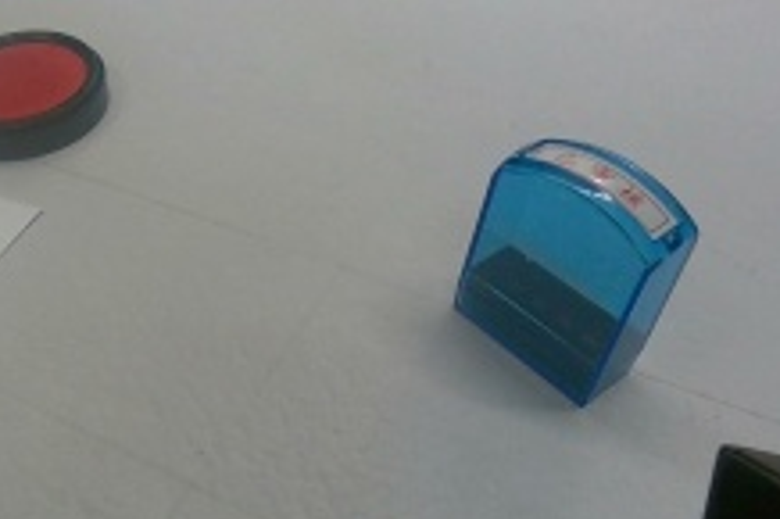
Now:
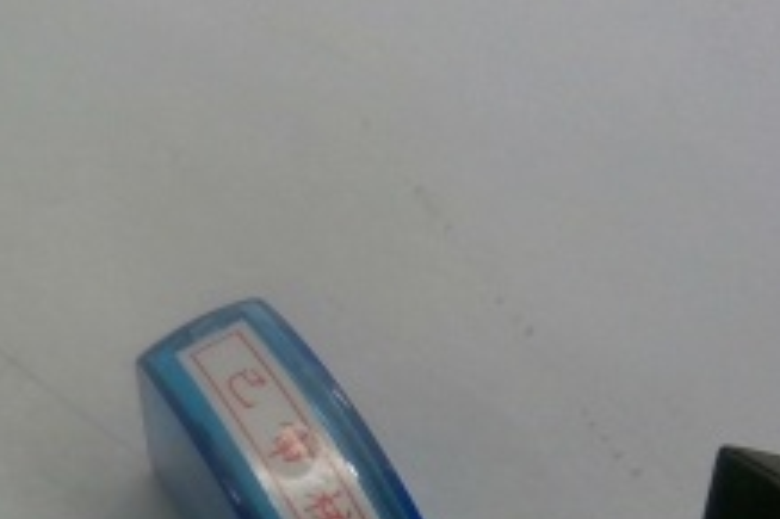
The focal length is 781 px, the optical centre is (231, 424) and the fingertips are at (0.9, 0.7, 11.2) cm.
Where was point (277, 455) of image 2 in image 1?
[598, 177]
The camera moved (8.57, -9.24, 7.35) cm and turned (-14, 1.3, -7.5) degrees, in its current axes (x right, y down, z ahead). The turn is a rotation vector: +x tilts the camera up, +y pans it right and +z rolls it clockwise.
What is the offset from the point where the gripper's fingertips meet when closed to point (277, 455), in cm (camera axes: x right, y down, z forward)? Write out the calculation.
In image 1: (598, 177)
Lens distortion: small
With the camera's turn undone = (598, 177) rotated by (14, -1.3, 7.5) degrees = (660, 7)
Parallax in y = 7 - 455 = -448 px
Pixels from centre = 7 - 424 = -417 px
Depth = (focal length · move down - pixels from centre · move ahead) / parallax = (781 · (-9.24) - (-417) · 7.35) / (-448) = (-7216.44 - (-3064.95)) / (-448) = -4151.49 / (-448) = 9.3 cm
Right of the camera = (x - centre x) · depth / focal length = (277 - 231) · 9.3 / 781 = 0.5 cm
Down from the camera = (y - centre y) · depth / focal length = (455 - 424) · 9.3 / 781 = 0.4 cm
Offset = (right, down, depth) - fingertips = (0.5, 0.4, 9.3) - (0.9, 0.7, 11.2) = (-0.4, -0.3, -1.9) cm
Between the fingers? yes
